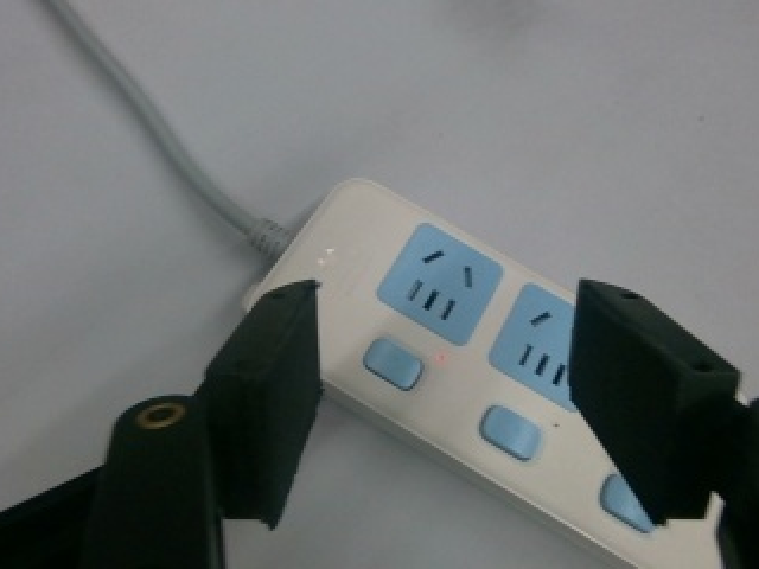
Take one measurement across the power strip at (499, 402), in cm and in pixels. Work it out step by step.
True size ≈ 7.1 cm
Edge pixels: (460, 470), (566, 290)
Apparent size = √((566 − 460)² + (470 − 290)²) = 209 px
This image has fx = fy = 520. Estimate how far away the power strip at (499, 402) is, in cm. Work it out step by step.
Depth = focal length × true size ÷ apparent size = 520 × 7.1 ÷ 209 = 17.7 cm
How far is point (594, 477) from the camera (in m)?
0.158
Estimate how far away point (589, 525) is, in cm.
15.3
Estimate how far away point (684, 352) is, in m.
0.075
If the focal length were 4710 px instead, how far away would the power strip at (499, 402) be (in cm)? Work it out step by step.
Depth = focal length × true size ÷ apparent size = 4710 × 7.1 ÷ 209 = 160.0 cm
